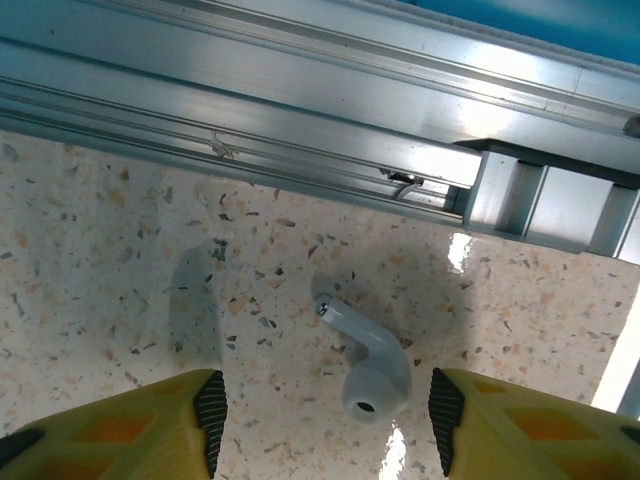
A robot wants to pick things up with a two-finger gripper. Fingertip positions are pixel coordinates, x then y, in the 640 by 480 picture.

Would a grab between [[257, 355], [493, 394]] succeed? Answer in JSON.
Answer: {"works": true}

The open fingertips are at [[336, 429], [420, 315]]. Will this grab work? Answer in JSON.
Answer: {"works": false, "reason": "slips"}

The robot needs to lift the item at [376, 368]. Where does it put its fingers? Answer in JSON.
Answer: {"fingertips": [[263, 362], [487, 391]]}

